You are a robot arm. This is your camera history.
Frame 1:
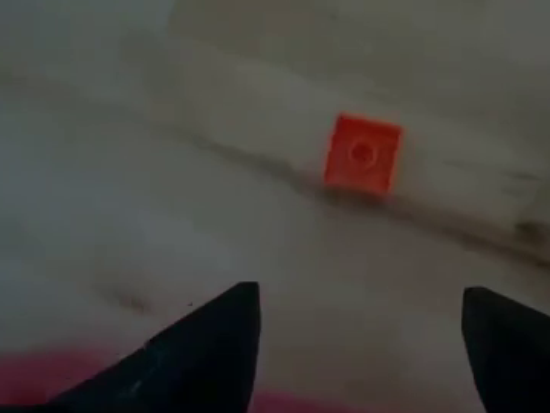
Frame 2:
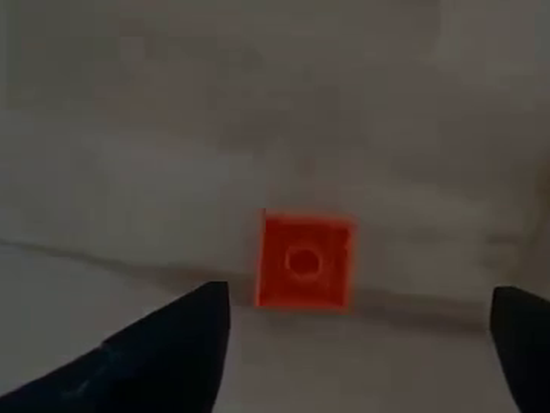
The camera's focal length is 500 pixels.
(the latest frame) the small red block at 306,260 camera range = 6.7 inches
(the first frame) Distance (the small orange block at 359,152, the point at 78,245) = 5.8 inches
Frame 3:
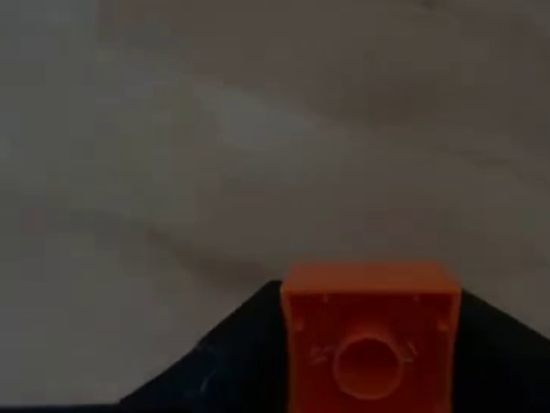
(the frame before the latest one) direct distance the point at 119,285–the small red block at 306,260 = 2.9 inches
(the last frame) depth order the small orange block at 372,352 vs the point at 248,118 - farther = The point at 248,118
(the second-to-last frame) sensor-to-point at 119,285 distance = 7.6 inches
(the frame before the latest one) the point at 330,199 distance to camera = 7.5 inches
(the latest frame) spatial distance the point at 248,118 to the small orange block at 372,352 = 2.9 inches
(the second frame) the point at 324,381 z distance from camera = 7.7 inches
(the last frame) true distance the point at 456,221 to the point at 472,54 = 1.7 inches
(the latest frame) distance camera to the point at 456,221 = 5.0 inches
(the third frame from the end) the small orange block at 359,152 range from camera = 8.9 inches
